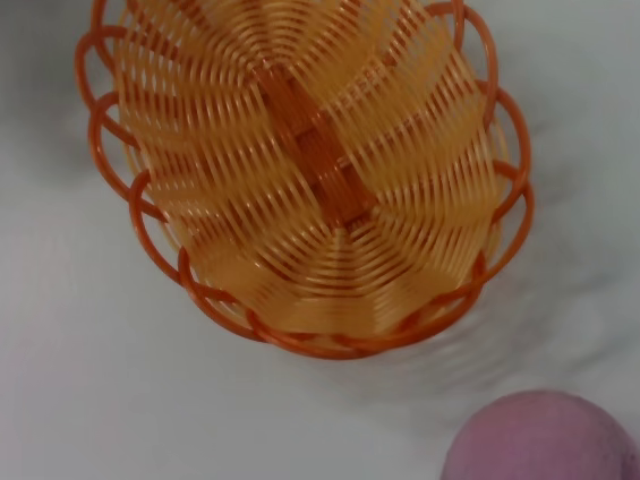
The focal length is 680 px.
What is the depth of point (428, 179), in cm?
22.9
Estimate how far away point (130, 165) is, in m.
0.220
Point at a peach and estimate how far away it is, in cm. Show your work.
Position in the image: (544, 439)
Edges: (457, 434), (629, 434)
Span in pixels = 629 - 457 = 172 px
True span ≈ 4.9 cm
Depth = focal length · true span / span in pixels = 680 · 4.9 / 172 = 19.4 cm
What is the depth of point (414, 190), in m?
0.229
